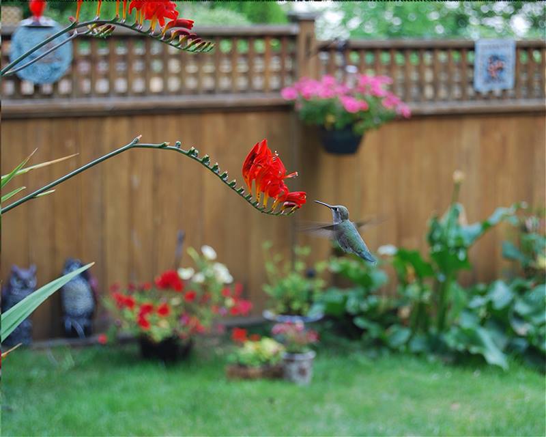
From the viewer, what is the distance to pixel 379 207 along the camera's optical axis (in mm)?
5582

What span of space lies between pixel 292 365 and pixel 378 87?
1.93 metres

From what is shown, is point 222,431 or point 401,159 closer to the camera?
point 222,431

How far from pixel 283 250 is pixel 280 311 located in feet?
1.91

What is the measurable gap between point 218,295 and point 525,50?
3.31 m

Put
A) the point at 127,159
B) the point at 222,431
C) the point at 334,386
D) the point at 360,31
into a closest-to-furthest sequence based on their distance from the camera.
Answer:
the point at 222,431 < the point at 334,386 < the point at 127,159 < the point at 360,31

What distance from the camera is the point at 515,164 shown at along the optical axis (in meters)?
6.02

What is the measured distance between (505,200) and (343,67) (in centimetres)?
171

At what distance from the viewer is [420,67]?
5.67 metres

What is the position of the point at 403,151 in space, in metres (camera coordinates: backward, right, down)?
(-5.62, 0.95, -0.49)

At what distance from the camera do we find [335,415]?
370 centimetres

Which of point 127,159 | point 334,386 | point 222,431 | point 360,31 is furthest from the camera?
point 360,31

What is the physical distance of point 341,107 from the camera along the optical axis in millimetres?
4914

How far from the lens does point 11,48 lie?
15.0ft

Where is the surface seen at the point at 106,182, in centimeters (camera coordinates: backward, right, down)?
(-485, -105, -23)

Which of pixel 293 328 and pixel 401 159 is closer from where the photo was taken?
pixel 293 328

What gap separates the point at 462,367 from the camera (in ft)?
14.7

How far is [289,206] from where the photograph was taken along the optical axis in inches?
54.5

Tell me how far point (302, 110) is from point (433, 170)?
4.23ft

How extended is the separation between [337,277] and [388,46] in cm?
172

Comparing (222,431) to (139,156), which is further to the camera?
(139,156)

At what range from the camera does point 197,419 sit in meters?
3.56

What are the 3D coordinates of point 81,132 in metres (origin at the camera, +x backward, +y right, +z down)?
(-4.77, -1.19, -0.54)
